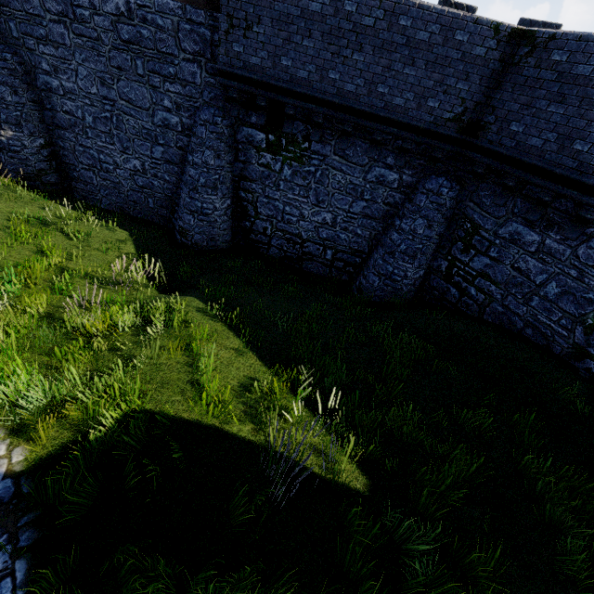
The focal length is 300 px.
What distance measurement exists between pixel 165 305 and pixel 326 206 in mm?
7231

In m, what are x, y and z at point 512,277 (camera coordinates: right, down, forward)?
(6.52, -0.60, 8.98)

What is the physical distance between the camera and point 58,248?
9711mm

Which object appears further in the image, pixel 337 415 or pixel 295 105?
pixel 295 105

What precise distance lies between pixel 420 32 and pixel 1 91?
49.4 feet

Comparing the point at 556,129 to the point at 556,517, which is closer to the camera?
the point at 556,517

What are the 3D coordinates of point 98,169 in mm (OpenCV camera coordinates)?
(-8804, -5670, 13195)

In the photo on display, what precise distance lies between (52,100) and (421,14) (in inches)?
541

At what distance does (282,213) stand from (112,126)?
25.0 feet

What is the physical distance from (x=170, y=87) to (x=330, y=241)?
26.5 ft

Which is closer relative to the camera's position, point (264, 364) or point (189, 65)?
point (264, 364)

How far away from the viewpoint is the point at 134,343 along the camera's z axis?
6148 mm

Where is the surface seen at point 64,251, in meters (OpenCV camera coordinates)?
(-7.60, -1.50, 9.70)

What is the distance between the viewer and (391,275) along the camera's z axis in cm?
1076

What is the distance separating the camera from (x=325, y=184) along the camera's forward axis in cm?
1117

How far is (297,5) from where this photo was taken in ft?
26.9

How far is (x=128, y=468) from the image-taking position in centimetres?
390

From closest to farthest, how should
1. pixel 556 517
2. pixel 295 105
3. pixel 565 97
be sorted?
1. pixel 556 517
2. pixel 565 97
3. pixel 295 105

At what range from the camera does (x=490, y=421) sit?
596cm

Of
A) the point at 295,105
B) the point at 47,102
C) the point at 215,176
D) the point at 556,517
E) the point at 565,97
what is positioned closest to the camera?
the point at 556,517

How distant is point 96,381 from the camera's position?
5.11 m

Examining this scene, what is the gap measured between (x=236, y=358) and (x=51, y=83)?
13648 mm

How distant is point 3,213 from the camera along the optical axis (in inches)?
407
